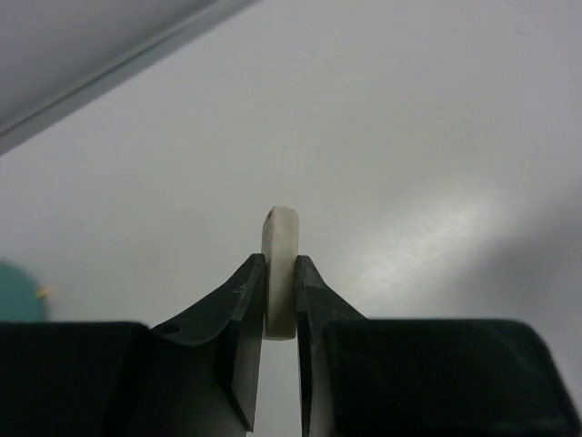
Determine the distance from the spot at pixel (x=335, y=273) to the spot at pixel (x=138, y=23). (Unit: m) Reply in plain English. Roughly 0.393 meters.
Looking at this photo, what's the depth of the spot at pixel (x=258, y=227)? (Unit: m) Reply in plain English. Estimated at 0.362 meters.
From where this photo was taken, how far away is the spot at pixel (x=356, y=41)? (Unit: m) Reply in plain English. Roughly 0.405 meters from the viewpoint.
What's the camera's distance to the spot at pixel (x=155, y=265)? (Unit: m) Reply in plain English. Maybe 0.362 meters.
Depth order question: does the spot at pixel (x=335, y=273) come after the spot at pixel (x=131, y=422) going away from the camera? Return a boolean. true
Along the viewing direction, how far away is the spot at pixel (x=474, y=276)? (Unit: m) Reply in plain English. It's roughly 0.332 meters from the lens.
